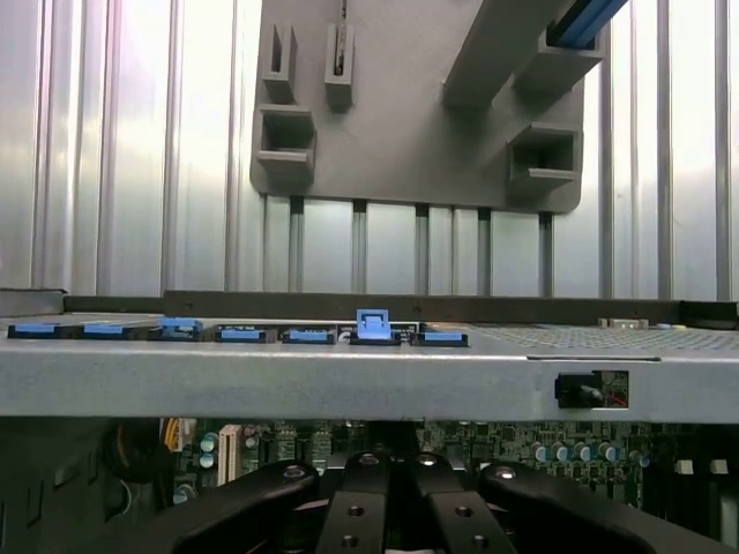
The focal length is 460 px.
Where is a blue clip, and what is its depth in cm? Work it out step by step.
Position in the image: (373, 322)
Opposite edges: (357, 324), (389, 324)
Apparent size = 389 − 357 = 32 px
Real size ≈ 1.1 cm
Distance = focal length × real size ÷ apparent size = 460 × 1.1 ÷ 32 = 15.8 cm
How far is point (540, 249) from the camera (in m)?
0.29
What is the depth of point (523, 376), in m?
0.12
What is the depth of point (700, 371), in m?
0.12
